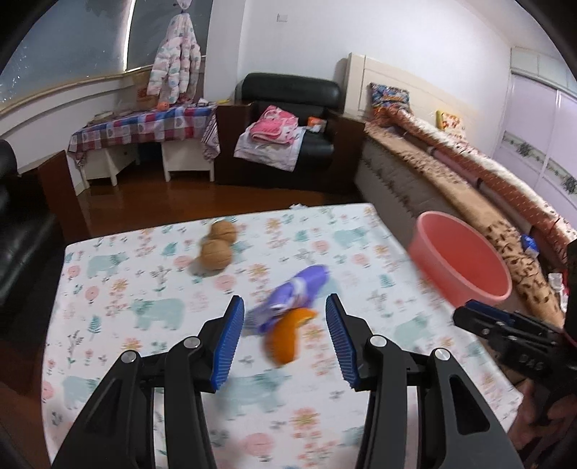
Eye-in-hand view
Q1. Which is further off, point 286,358 or point 214,112?
A1. Point 214,112, by depth.

Q2. distance from camera to point 258,109? No need to be exact.
A2. Close to 1438 millimetres.

Q3. What distance is point 233,323 from the camera at? No need to be exact.
A3. Its depth is about 96 millimetres.

Q4. Depth ordering question: point 263,424 in front of point 233,192 relative to the camera? True or false?
A4. true

Q5. How far is point 102,180 from where the picture was taken? No need to be exact.
A5. It's roughly 1426 millimetres from the lens.

Q6. How far would I have to move to get from point 233,192 to point 233,323 in a straight line? No need to be exact.
A6. Roughly 1367 millimetres in a straight line.

Q7. Give me the direct distance from point 286,358 to point 214,112. No need to be exact.
A7. Best guess: 1359 millimetres.

